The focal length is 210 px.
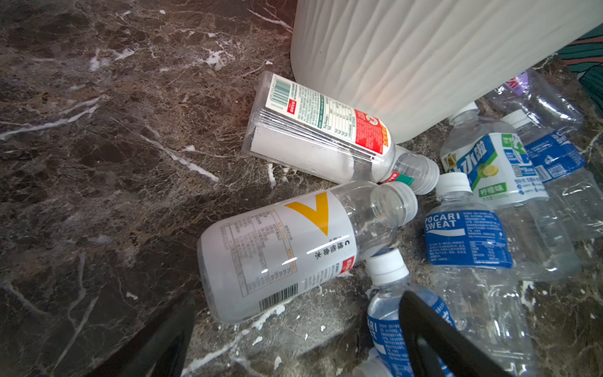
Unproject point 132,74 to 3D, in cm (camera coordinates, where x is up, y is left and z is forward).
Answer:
(10.5, 17.1, 22.2)

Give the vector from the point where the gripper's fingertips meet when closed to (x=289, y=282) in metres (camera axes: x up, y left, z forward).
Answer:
(-0.010, 0.003, 0.042)

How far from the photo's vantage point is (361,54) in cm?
17.1

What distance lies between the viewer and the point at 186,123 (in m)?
0.22

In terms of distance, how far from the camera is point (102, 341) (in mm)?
155

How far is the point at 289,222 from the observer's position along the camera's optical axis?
14.5cm

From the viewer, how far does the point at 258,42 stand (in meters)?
0.27

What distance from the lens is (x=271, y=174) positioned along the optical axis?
0.22 metres

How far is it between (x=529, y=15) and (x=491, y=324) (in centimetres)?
20.2

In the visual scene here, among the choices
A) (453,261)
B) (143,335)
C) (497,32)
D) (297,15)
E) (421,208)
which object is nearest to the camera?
(143,335)

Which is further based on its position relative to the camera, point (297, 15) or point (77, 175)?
point (297, 15)

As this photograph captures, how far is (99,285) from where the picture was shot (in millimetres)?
164

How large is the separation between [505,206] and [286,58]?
291 millimetres

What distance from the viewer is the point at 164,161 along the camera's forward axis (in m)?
0.20

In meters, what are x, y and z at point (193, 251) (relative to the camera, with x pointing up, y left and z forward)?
(-0.057, 0.089, 0.185)

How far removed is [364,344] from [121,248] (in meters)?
0.23

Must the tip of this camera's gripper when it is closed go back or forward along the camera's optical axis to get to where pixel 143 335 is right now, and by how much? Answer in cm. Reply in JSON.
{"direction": "back", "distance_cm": 2.6}

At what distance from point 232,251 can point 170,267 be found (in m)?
0.09

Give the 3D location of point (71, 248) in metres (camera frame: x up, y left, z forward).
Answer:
(-0.050, 0.176, 0.167)

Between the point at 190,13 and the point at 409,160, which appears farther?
the point at 190,13

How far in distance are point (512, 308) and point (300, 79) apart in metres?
0.28

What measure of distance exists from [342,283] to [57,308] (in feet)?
0.74

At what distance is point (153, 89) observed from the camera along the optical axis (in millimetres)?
222

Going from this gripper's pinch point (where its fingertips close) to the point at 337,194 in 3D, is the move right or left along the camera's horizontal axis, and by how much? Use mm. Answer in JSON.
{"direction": "right", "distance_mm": 34}

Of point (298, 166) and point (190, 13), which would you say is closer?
point (298, 166)

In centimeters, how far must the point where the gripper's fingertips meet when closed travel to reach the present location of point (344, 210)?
8.1

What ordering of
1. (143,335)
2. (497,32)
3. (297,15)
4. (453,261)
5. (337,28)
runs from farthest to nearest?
(297,15)
(453,261)
(337,28)
(497,32)
(143,335)
